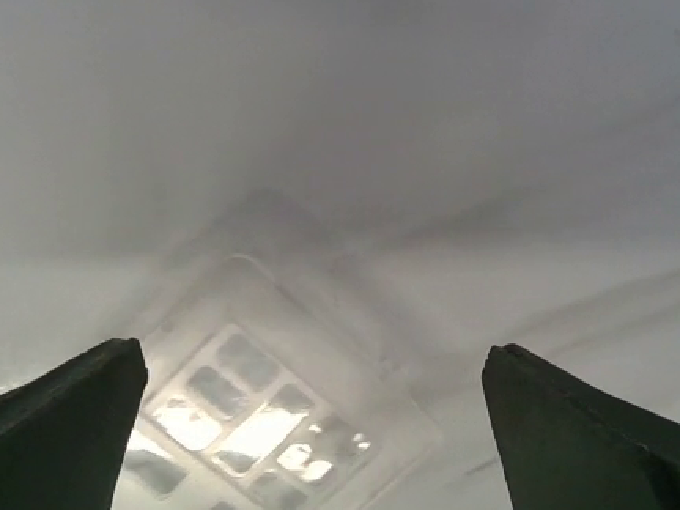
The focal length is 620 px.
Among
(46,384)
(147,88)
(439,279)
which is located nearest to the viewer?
(46,384)

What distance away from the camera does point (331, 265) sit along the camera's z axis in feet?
0.603

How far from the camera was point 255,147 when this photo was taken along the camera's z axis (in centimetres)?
17.3

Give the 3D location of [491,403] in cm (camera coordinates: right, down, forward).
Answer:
(3.6, 3.5, 14.7)

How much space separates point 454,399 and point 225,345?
0.246 ft

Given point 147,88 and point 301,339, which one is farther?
point 301,339

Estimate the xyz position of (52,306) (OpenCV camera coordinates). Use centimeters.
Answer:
(-8.4, 1.5, 17.8)

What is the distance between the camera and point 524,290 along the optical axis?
0.630 feet

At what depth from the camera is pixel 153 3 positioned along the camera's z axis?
161 mm

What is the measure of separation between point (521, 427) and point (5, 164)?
148mm

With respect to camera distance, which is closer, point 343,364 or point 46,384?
point 46,384

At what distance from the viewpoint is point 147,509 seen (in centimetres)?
19.8

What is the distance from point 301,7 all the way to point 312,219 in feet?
0.187

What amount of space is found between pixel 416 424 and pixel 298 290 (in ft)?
0.197

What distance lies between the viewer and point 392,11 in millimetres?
168

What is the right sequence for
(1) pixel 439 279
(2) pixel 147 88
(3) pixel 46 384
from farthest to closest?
(1) pixel 439 279 > (2) pixel 147 88 > (3) pixel 46 384

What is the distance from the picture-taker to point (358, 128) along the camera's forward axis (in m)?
0.175

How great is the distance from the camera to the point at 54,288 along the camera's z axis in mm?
177

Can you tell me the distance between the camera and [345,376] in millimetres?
193

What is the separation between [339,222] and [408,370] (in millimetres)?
53

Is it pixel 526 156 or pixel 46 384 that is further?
pixel 526 156

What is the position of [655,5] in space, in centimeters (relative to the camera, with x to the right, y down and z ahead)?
(8.7, -6.9, 17.5)

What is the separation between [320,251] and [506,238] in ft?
0.184
